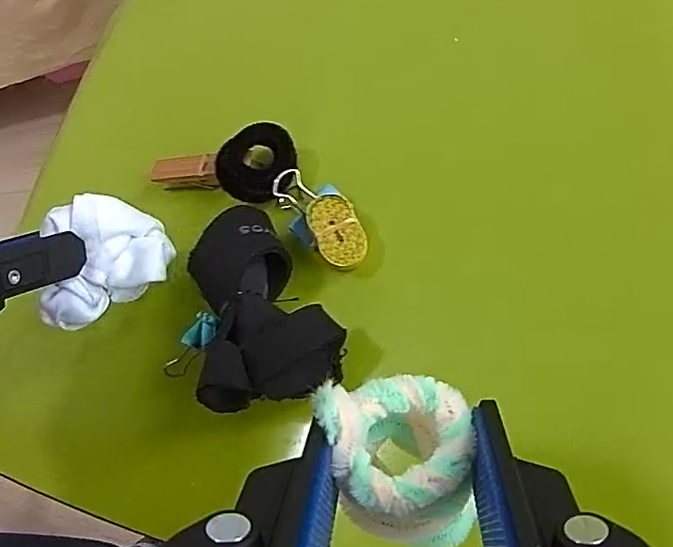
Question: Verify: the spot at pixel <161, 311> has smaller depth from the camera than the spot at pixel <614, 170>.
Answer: no

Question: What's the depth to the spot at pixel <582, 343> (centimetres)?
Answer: 19.1 centimeters

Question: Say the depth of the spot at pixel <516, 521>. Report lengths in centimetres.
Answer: 7.7 centimeters

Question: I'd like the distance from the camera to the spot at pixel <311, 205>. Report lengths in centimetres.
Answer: 23.0 centimeters

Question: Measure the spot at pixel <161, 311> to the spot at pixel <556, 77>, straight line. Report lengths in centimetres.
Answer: 21.2 centimeters

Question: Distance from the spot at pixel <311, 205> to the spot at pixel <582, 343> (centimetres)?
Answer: 11.7 centimeters

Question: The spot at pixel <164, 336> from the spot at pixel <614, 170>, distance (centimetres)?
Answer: 20.8 centimeters

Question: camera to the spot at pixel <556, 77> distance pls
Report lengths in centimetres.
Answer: 23.8 centimeters

